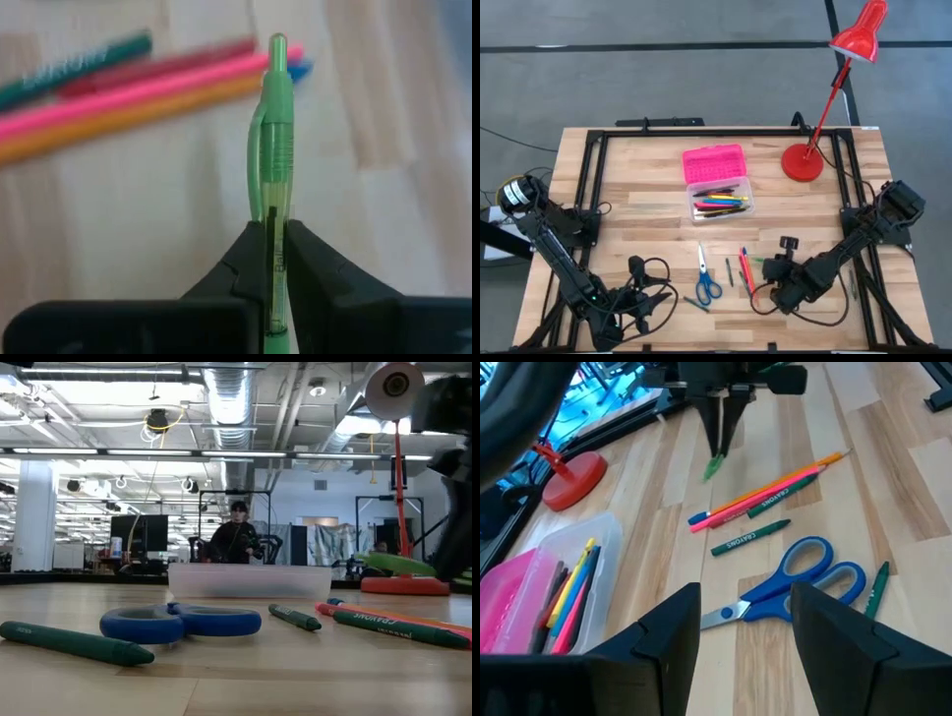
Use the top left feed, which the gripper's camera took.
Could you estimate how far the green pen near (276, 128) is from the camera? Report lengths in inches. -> 4.0 in
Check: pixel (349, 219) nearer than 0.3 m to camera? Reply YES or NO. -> YES
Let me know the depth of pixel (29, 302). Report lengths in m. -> 0.110 m
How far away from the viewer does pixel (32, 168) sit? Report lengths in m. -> 0.116 m
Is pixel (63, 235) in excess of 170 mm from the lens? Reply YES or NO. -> NO
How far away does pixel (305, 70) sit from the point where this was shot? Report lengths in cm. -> 15.6 cm
